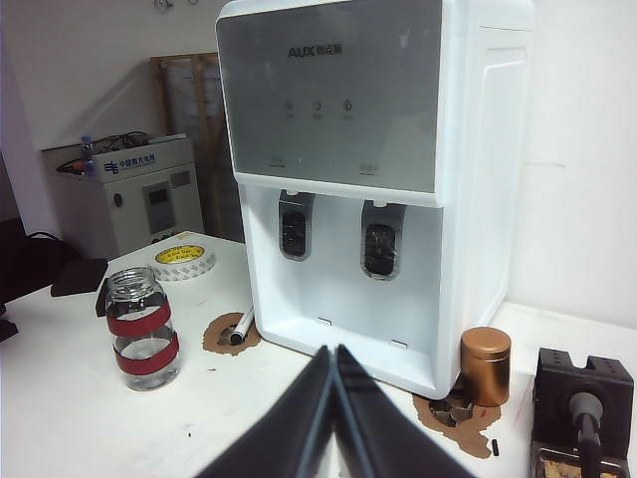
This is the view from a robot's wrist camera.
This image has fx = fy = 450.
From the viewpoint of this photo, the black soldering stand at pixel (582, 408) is 13.5 in away.
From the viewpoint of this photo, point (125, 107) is 85.6 in away.
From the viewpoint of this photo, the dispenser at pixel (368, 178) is 15.6 in away.
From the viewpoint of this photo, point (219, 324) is 24.5 in away.
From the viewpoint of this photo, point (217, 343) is 22.8 in away.
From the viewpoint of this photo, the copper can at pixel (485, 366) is 17.4 in away.
